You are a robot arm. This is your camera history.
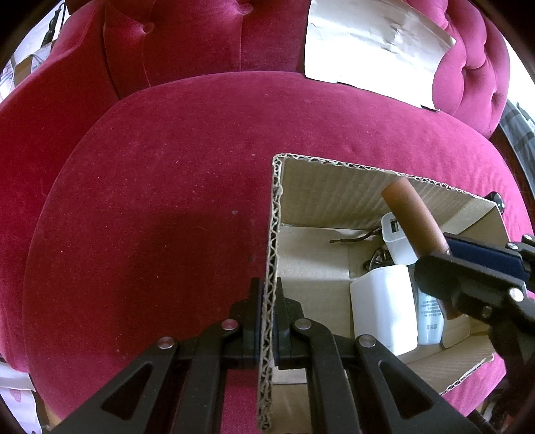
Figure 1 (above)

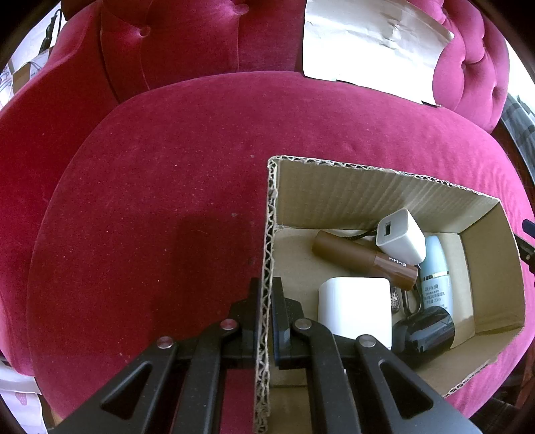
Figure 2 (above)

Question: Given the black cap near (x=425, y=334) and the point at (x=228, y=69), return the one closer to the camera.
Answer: The black cap near (x=425, y=334)

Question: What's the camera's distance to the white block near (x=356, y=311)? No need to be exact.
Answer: 97 millimetres

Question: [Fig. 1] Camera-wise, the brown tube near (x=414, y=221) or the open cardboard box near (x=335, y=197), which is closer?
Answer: The brown tube

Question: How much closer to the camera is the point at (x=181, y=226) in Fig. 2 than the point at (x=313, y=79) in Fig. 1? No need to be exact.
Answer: 108 millimetres

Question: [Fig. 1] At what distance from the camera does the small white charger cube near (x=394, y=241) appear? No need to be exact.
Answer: 110 millimetres

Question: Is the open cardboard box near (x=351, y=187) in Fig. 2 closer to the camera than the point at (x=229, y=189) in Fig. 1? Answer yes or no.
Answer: Yes

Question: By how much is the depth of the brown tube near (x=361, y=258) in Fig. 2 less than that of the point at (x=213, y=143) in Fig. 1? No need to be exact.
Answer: 73 millimetres

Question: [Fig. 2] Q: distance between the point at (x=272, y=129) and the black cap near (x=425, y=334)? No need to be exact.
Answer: 220 millimetres

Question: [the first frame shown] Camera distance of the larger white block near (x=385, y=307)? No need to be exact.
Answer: 90 millimetres

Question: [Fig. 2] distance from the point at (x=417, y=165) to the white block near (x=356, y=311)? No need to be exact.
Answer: 194 millimetres

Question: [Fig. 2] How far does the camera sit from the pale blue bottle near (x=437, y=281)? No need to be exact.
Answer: 107 millimetres

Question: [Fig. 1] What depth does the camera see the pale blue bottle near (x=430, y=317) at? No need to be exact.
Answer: 103 millimetres

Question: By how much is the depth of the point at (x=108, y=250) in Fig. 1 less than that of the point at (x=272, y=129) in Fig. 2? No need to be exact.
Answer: 59 millimetres

